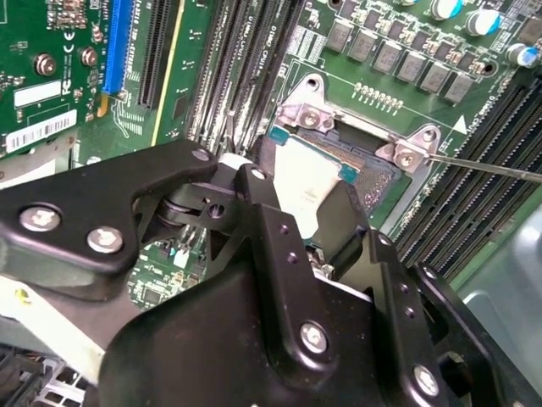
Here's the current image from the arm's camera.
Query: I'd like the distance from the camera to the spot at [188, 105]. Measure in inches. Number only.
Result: 6.0
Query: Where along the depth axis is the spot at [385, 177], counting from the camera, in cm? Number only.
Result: 15.9
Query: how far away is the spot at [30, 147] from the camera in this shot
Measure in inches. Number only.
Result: 4.8
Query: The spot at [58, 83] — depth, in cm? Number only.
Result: 12.2
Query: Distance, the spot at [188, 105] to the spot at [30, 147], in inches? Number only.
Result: 2.5
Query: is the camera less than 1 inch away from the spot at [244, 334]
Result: no
